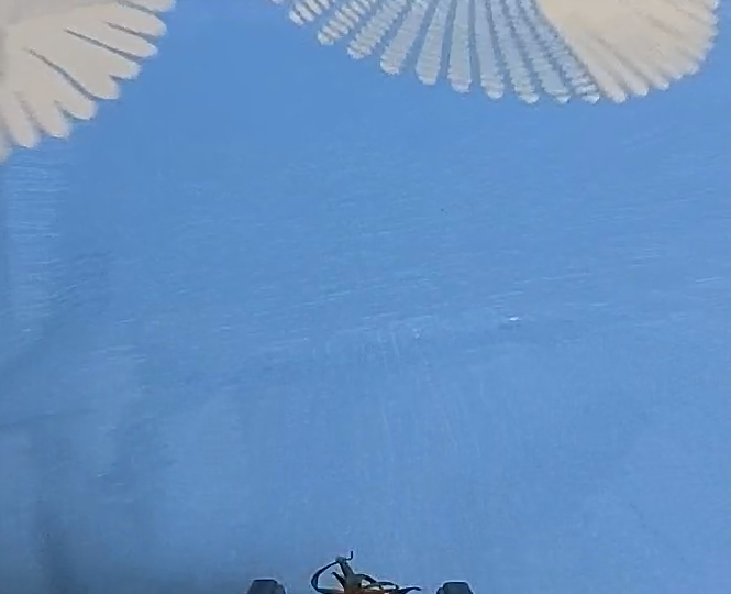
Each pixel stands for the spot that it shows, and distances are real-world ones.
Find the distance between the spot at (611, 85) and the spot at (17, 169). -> Roughly 10.3 inches
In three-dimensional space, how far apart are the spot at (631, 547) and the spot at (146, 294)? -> Roughly 7.1 inches
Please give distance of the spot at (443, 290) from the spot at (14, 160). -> Roughly 7.0 inches
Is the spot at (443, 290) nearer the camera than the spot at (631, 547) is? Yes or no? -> No
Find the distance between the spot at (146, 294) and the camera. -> Roughly 10.8 inches
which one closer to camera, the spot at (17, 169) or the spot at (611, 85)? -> The spot at (17, 169)
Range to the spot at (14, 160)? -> Roughly 12.0 inches
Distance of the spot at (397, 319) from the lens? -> Roughly 10.9 inches
